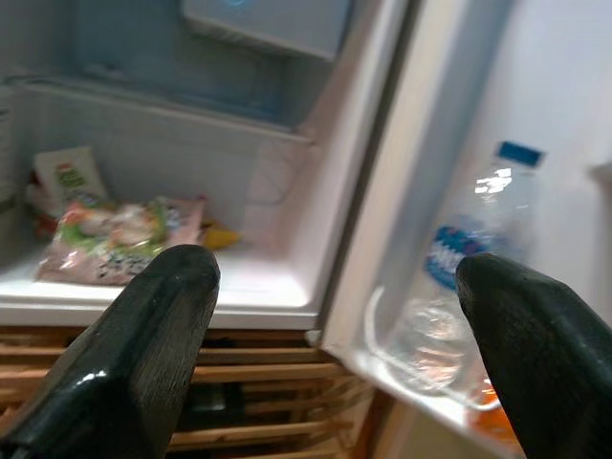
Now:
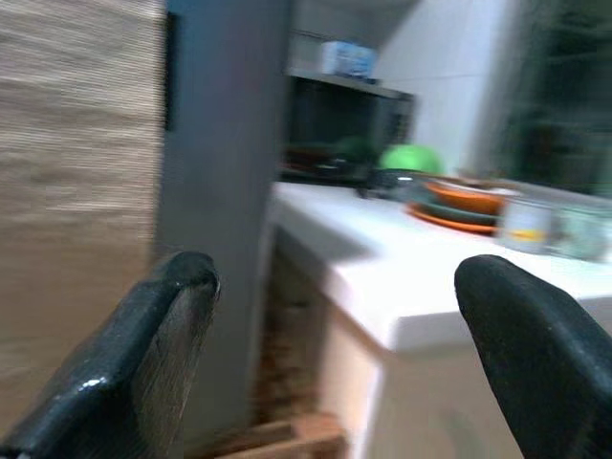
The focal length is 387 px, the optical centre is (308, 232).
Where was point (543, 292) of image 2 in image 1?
on the gripper
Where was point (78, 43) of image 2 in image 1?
out of view
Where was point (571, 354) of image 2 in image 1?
on the gripper
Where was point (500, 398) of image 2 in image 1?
on the gripper
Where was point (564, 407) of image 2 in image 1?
on the gripper
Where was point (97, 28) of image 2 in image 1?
out of view
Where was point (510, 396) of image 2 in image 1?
on the gripper
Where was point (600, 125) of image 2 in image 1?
out of view
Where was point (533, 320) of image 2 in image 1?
on the gripper
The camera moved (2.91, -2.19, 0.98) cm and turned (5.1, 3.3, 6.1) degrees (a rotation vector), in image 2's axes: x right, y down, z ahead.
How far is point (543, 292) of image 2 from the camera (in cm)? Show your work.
Match in image 1: it moves with the camera, so can't triangulate
Depth ≈ 7.3 cm
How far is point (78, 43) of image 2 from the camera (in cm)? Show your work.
Match in image 1: out of view, so can't triangulate
Depth ≈ 20.9 cm
